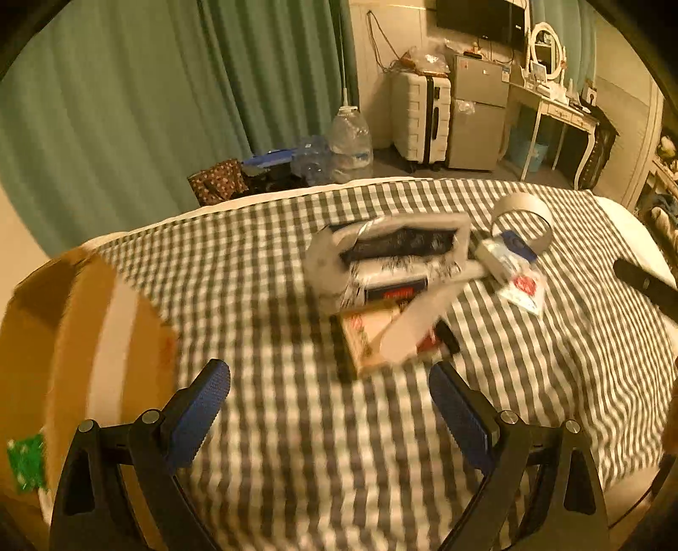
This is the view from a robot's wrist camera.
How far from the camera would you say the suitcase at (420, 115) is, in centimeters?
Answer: roughly 114.6 centimeters
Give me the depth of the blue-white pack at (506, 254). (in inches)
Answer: roughly 9.0 inches
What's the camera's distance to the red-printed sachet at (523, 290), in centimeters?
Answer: roughly 23.1 centimeters
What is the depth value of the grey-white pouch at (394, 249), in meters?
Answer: roughly 0.177 meters
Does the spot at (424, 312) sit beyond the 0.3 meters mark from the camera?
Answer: no
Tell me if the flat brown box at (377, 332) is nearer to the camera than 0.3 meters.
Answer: yes
